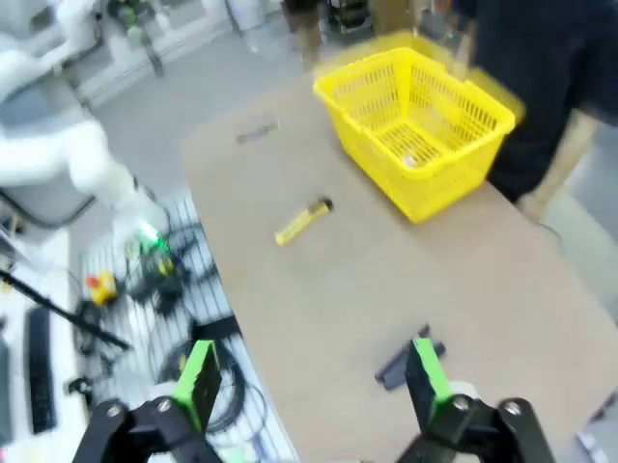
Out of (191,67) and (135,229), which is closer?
(135,229)

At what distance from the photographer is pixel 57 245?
1.047 meters

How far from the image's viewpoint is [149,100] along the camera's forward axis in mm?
3188

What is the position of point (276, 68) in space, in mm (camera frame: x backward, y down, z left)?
(-2869, -1540, 288)

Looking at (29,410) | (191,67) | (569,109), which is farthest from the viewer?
(191,67)

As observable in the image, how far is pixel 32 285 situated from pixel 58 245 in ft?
0.600

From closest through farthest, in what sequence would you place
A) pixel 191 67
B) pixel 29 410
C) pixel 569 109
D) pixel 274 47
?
pixel 569 109
pixel 29 410
pixel 274 47
pixel 191 67

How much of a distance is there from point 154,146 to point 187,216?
6.582ft

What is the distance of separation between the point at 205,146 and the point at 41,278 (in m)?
0.761

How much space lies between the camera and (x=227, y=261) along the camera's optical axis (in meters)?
0.732

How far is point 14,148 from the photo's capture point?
23.01 inches

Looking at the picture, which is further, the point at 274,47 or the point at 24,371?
the point at 274,47

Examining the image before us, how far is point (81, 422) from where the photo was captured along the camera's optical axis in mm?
663

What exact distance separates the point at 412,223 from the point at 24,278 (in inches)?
52.30

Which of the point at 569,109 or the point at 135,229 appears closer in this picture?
the point at 569,109

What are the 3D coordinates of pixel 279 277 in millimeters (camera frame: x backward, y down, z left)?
(-680, 73, 57)

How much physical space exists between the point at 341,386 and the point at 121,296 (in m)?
0.716

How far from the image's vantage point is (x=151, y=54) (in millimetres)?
3446

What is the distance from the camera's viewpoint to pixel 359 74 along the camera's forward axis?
0.715 metres

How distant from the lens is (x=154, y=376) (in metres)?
0.772

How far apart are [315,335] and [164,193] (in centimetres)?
203.1

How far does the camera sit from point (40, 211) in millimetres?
2691

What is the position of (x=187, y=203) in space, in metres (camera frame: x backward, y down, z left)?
(-1.064, -0.118, 0.384)
